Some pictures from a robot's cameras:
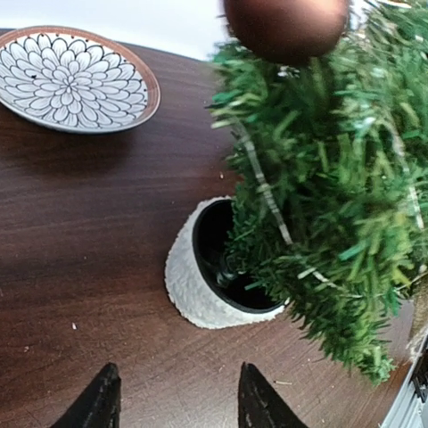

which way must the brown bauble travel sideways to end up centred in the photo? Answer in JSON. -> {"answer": "left"}
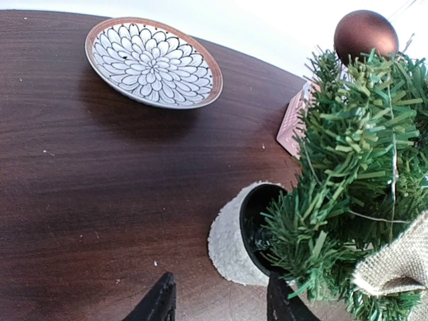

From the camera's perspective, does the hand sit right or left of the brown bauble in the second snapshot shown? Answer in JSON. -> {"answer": "left"}
